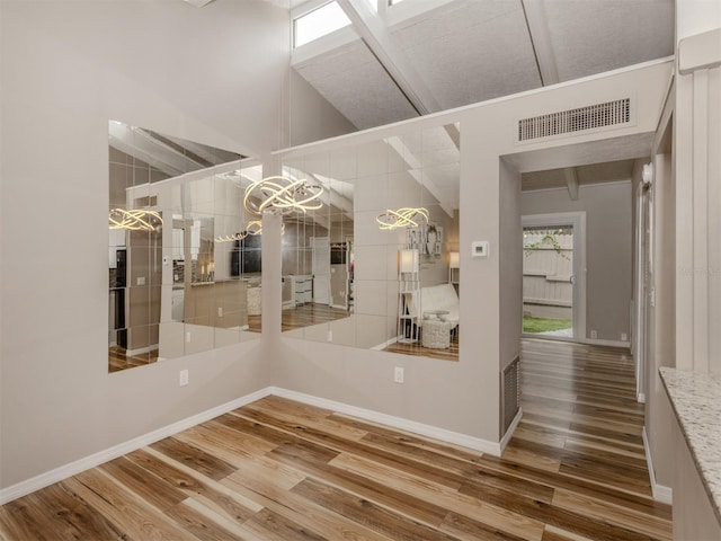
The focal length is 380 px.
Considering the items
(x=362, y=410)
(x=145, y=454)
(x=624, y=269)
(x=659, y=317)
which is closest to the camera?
(x=659, y=317)

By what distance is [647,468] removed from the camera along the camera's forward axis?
2.53 meters

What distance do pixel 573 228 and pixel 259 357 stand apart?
575 cm

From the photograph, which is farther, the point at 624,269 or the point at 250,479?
the point at 624,269

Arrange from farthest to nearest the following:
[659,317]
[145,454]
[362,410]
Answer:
1. [362,410]
2. [145,454]
3. [659,317]

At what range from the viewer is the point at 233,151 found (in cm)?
350

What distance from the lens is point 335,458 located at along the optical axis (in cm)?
268

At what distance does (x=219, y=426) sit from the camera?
3.17 metres

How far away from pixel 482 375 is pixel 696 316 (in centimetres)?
135

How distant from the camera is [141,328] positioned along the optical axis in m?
2.82

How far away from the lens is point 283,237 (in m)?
3.87

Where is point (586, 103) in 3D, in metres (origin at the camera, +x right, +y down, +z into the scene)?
(1.44, -1.06, 2.42)

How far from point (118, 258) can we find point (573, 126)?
126 inches

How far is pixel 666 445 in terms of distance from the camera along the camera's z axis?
2.16m

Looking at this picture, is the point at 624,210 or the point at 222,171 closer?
the point at 222,171

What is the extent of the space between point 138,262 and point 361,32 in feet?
8.86

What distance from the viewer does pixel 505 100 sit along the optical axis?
106 inches

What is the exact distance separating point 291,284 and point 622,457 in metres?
3.02

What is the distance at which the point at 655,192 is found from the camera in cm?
238

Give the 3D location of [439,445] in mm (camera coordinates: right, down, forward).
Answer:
(595, 1312, 2854)

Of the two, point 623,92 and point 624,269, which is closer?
point 623,92

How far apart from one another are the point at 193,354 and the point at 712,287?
3.39 m

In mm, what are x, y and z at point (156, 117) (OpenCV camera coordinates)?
(-1550, -1157, 2889)
